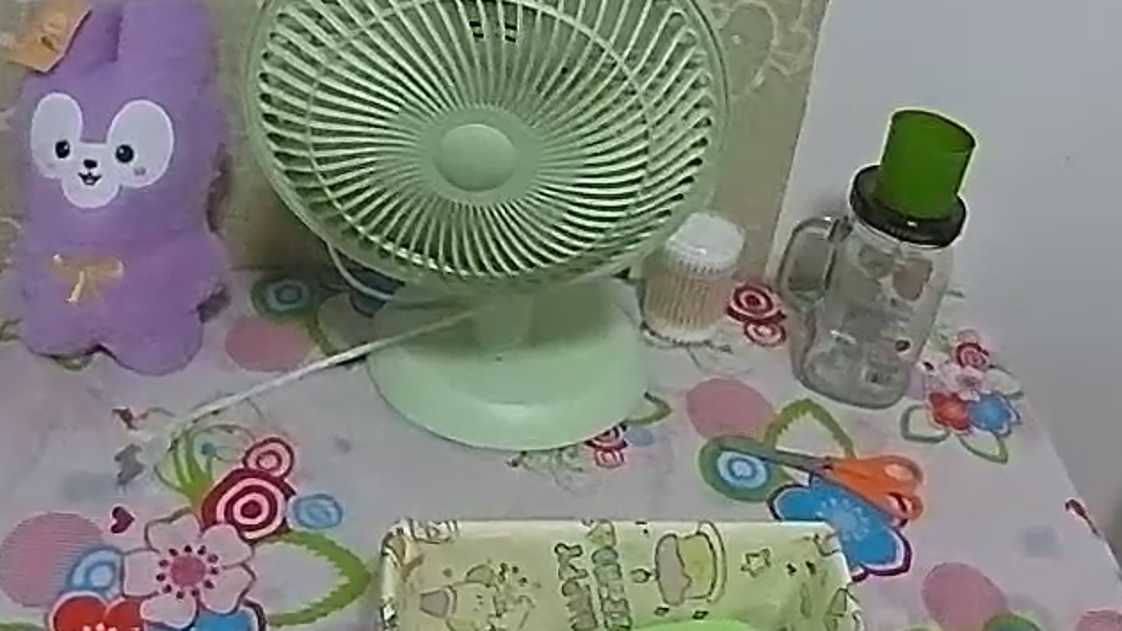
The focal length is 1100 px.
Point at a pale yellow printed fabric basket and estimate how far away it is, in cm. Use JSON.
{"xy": [468, 592], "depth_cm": 46.4}
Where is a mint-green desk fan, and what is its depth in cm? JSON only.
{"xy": [479, 70], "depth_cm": 43.4}
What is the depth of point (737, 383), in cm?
68.6
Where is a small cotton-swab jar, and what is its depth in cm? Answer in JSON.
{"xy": [685, 279], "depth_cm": 68.7}
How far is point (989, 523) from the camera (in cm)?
60.0
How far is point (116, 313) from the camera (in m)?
0.618
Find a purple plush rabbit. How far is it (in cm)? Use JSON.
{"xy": [123, 127], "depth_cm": 58.9}
